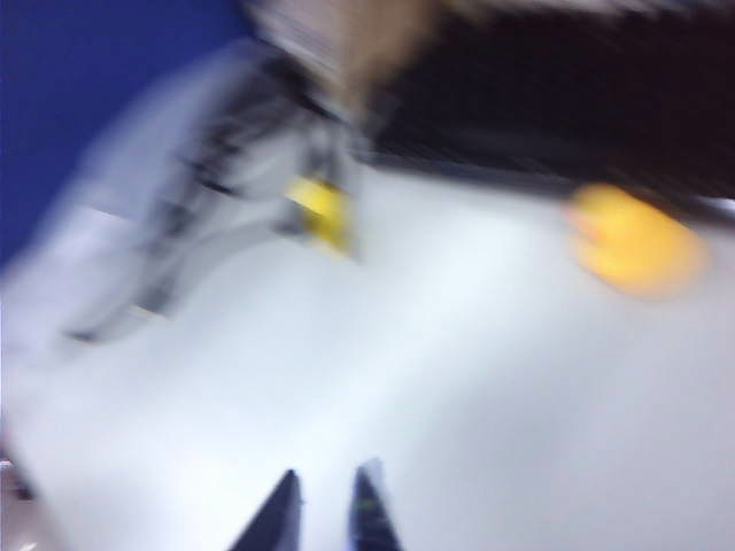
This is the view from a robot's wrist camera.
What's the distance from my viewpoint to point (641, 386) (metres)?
0.238
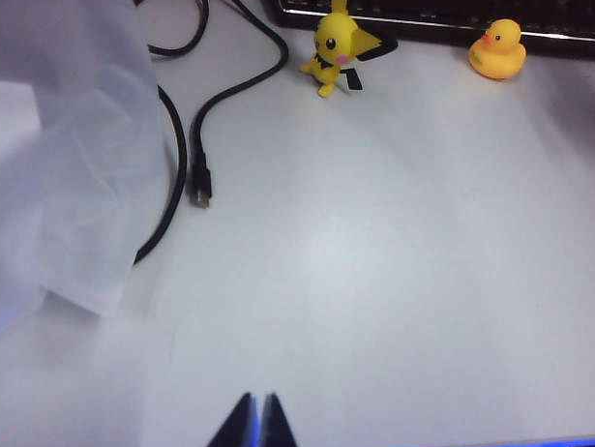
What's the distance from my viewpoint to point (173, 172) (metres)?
0.230
